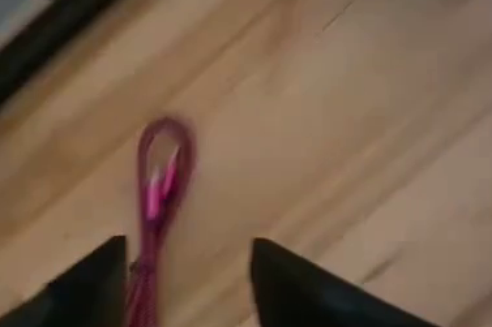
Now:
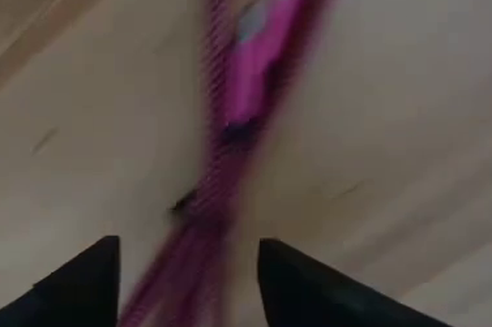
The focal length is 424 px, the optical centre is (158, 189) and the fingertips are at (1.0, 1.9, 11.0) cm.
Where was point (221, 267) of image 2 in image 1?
[153, 299]
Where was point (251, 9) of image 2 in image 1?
[153, 168]
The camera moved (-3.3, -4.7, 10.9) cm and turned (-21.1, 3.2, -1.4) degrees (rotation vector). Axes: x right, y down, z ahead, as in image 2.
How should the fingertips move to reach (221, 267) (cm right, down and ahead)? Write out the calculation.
In image 1: (153, 299)
Lens distortion: small
Corrected for the turn = (153, 299) rotated by (21.1, -3.2, 1.4) degrees = (129, 140)
Parallax in y = 140 - 267 = -127 px
Pixels from centre = 140 - 189 = -49 px
Depth = (focal length · move down - pixels from centre · move ahead) / parallax = (424 · (-4.7) - (-49) · 10.9) / (-127) = (-1992.8 - (-534.1)) / (-127) = -1458.7 / (-127) = 11.5 cm
Right of the camera = (x - centre x) · depth / focal length = (221 - 158) · 11.5 / 424 = 1.7 cm
Down from the camera = (y - centre y) · depth / focal length = (267 - 189) · 11.5 / 424 = 2.1 cm
From the fingertips = (right, down, depth) - fingertips = (1.7, 2.1, 11.5) - (1.0, 1.9, 11.0) = (0.7, 0.2, 0.5) cm
Would the fingertips close on that exact spot? yes
